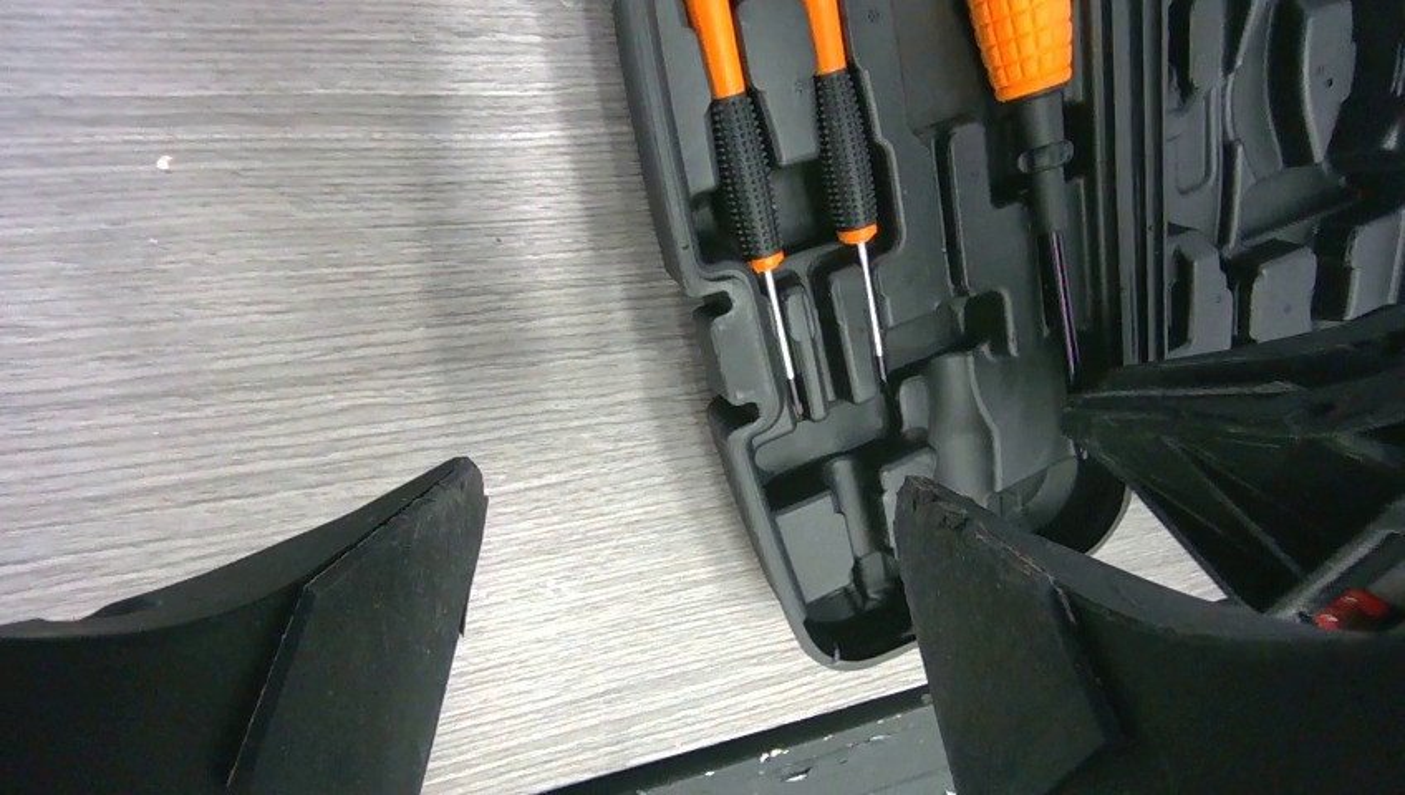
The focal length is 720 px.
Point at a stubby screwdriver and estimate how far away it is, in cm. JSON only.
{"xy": [1026, 40], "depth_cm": 19.8}
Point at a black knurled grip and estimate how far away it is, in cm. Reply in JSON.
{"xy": [739, 144], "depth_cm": 18.3}
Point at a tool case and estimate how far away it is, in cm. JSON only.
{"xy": [1236, 111], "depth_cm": 26.0}
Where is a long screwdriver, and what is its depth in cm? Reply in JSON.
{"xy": [748, 199], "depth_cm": 18.8}
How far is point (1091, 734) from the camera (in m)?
0.074
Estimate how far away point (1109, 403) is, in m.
0.220
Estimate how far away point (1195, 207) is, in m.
0.267
